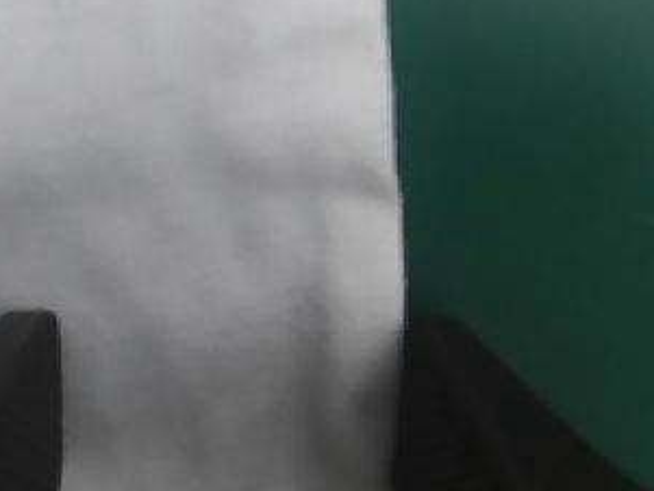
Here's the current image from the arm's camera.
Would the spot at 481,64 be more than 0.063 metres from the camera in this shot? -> yes
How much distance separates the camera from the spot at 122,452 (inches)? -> 5.1
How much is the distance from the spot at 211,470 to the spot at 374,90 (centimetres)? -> 5.1
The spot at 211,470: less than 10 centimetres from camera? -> no
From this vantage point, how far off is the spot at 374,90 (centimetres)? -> 11.1
